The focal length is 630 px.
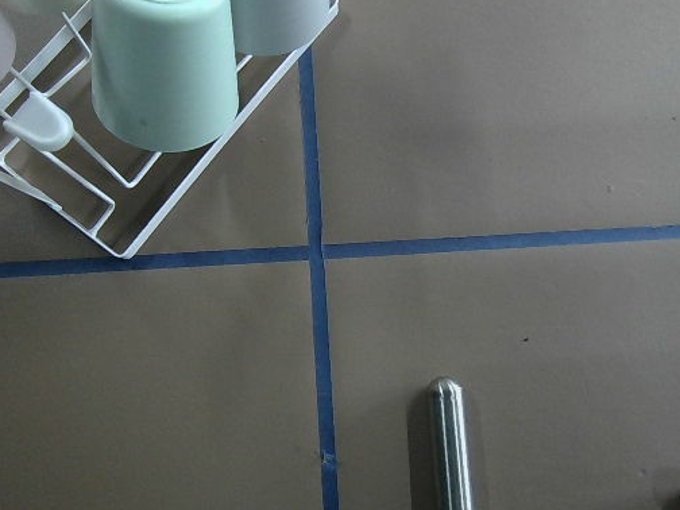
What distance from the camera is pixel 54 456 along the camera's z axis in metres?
0.40

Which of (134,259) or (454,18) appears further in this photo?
(454,18)

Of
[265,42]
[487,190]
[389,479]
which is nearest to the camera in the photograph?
[265,42]

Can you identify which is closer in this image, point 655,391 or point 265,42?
point 265,42

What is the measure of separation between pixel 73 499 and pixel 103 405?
0.06 m

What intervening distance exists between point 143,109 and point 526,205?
0.26 metres

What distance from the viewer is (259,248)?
0.42m

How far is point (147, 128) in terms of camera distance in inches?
12.52

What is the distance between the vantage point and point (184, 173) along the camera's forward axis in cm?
42.3

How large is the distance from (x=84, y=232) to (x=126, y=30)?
172 millimetres

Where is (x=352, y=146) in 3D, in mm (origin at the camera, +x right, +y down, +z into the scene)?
(9, -74, 428)

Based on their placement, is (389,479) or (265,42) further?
(389,479)

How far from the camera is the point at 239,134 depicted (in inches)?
16.83

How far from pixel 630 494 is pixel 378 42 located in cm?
34.8

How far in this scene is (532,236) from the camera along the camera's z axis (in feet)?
1.39

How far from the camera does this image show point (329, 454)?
0.40m

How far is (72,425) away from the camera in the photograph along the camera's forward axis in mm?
401

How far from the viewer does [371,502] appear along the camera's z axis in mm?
399

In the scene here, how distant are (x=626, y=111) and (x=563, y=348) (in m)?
0.17

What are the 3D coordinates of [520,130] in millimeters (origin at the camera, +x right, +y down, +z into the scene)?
(125, -87, 433)

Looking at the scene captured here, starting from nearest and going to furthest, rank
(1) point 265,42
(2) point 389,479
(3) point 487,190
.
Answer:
1. (1) point 265,42
2. (2) point 389,479
3. (3) point 487,190

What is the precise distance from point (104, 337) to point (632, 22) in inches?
16.75

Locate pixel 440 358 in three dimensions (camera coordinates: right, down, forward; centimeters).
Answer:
(6.6, 6.8, 41.2)
